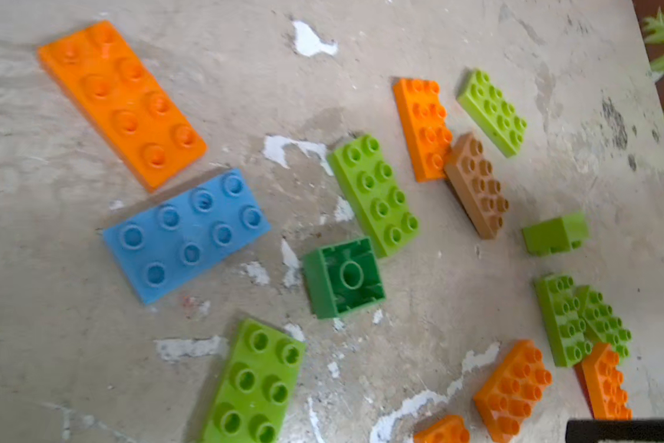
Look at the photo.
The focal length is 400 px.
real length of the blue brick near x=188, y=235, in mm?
63 mm
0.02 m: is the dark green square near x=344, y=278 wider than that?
yes
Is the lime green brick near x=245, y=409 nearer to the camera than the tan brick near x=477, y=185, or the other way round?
the lime green brick
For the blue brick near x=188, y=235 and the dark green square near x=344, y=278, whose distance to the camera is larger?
the dark green square
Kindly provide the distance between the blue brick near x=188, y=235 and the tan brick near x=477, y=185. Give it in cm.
18.0 cm
